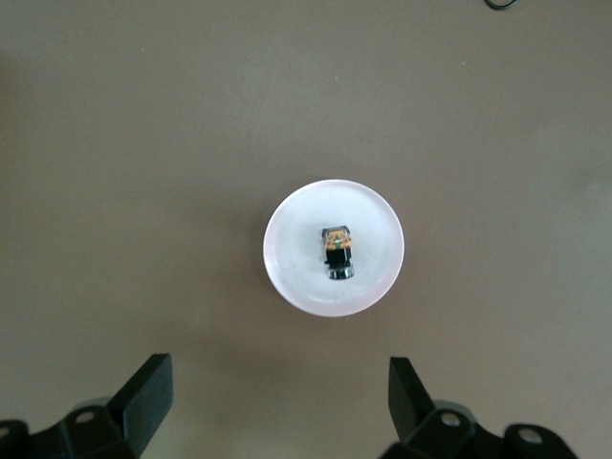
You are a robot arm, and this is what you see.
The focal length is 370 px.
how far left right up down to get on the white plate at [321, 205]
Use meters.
0.031m right, 0.056m up

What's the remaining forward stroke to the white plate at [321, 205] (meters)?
roughly 0.327m

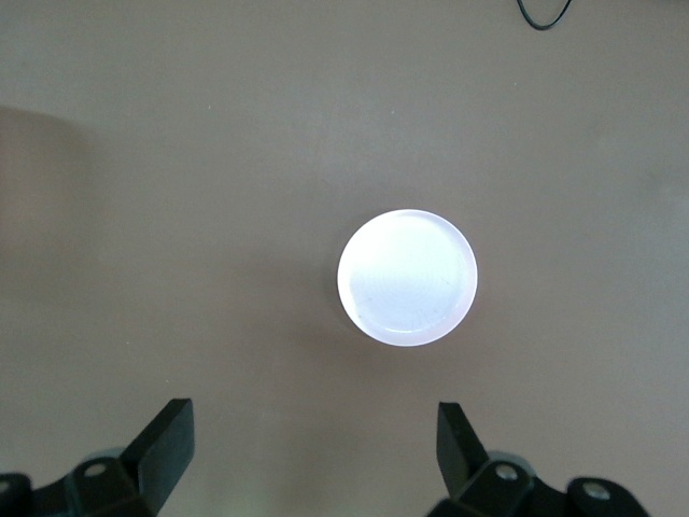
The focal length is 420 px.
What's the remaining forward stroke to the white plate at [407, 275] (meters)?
roughly 0.399m

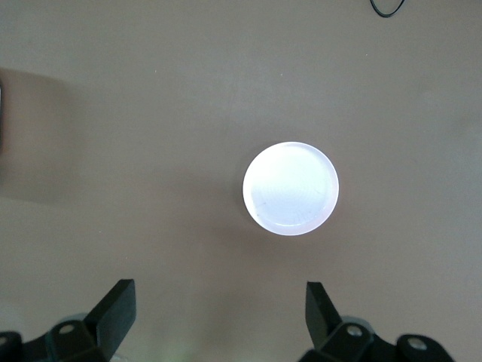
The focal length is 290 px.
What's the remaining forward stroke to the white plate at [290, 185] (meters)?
roughly 0.412m

